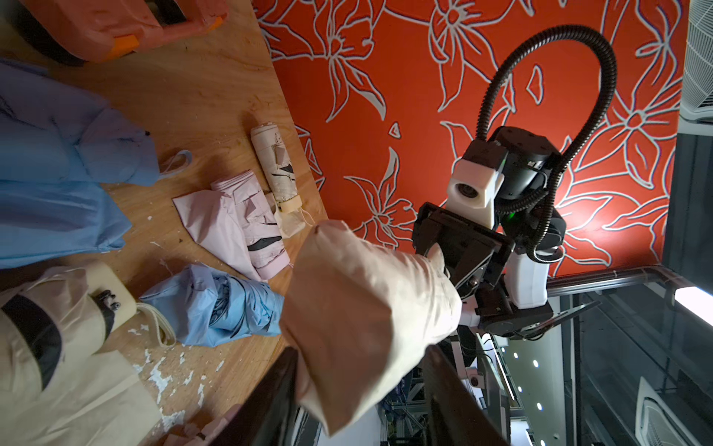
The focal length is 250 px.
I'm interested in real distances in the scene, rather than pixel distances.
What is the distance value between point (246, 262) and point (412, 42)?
0.634 meters

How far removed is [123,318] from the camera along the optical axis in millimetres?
193

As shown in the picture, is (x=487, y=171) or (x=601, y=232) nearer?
(x=487, y=171)

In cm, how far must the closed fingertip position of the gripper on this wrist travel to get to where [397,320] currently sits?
2.1

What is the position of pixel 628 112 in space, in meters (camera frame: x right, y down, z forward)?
(0.674, -0.244, 0.627)

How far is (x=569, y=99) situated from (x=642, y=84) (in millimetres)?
157

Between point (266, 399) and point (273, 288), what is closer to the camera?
point (266, 399)

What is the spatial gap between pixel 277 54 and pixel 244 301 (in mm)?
663

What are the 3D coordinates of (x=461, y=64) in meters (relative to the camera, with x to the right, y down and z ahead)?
(0.260, -0.365, 0.647)

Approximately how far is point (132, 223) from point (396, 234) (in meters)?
0.691

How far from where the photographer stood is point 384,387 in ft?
0.284

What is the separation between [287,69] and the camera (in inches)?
27.99

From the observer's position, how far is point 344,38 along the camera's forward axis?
0.664 meters

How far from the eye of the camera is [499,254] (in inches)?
10.59

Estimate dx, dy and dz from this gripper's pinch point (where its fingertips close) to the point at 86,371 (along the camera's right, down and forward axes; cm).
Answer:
(-20.1, 5.6, 8.7)

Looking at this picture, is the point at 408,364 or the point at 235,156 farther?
the point at 235,156

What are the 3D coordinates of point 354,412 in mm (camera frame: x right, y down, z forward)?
(-2, 61, 84)

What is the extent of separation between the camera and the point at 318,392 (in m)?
0.087

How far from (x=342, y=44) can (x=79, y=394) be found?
75.2cm

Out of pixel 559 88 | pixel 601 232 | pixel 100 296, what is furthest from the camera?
pixel 601 232

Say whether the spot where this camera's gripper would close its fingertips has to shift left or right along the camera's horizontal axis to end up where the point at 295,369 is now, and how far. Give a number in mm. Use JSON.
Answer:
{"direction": "left", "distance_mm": 24}

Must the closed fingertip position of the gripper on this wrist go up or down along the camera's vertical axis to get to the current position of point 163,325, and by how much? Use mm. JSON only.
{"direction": "down", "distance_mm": 50}

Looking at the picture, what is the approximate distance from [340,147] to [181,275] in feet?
1.936

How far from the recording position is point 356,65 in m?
0.682

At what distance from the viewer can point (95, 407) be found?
181 mm

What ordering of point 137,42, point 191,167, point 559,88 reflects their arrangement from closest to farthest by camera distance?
point 137,42 < point 191,167 < point 559,88

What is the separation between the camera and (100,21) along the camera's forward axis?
208 millimetres
